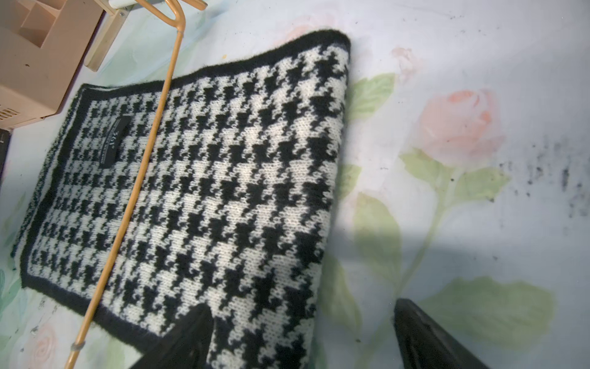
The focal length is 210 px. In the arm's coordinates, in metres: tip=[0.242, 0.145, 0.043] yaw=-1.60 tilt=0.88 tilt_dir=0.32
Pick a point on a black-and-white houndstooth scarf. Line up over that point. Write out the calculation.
Black-and-white houndstooth scarf: at (224, 242)
Where the gripper would land: (310, 305)
Offset right in the image ≈ -0.056 m
Offset up in the image ≈ 0.031 m
Image right, in the arm's axes = (cos(yaw), sin(yaw)) = (cos(-1.60), sin(-1.60)) = (-0.029, -1.000)
Image up, in the arm's axes = (-sin(yaw), cos(yaw)) = (1.000, -0.029)
Move = offset right × image right + offset up × image up = -0.056 × (-0.029, -1.000) + 0.031 × (1.000, -0.029) = (0.033, 0.055) m
Goal = tip + move = (0.242, 0.145) + (0.033, 0.055) = (0.275, 0.200) m
Length of the move = √(0.033² + 0.055²) = 0.064 m
Lined up already (within 0.02 m)? 0.064 ≥ 0.02, so no
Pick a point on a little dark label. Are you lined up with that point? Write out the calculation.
Little dark label: at (115, 131)
Where the gripper would land: (310, 305)
Offset right in the image ≈ -0.208 m
Offset up in the image ≈ 0.143 m
Image right, in the arm's axes = (cos(yaw), sin(yaw)) = (cos(-1.60), sin(-1.60)) = (-0.029, -1.000)
Image up, in the arm's axes = (-sin(yaw), cos(yaw)) = (1.000, -0.029)
Move = offset right × image right + offset up × image up = -0.208 × (-0.029, -1.000) + 0.143 × (1.000, -0.029) = (0.149, 0.204) m
Goal = tip + move = (0.242, 0.145) + (0.149, 0.204) = (0.391, 0.349) m
Length of the move = √(0.149² + 0.204²) = 0.253 m
Lined up (within 0.02 m)? 0.253 ≥ 0.02, so no
